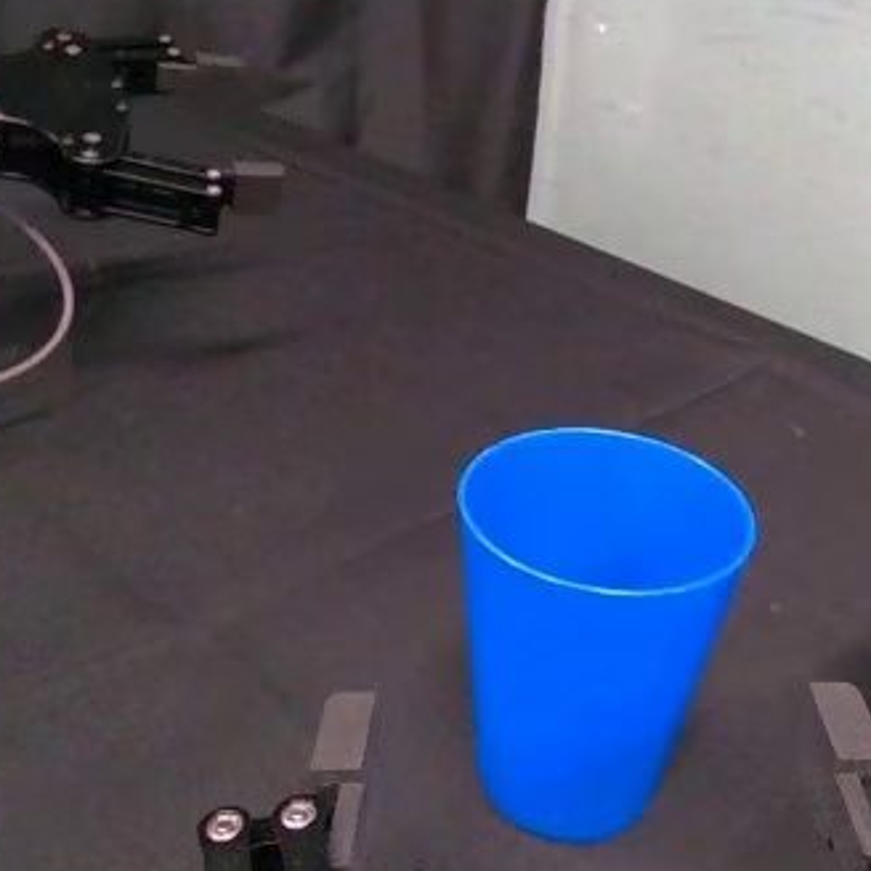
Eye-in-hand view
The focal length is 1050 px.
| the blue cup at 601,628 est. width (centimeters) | 5.5 |
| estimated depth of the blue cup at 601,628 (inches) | 8.1 |
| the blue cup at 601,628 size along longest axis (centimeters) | 9.5 |
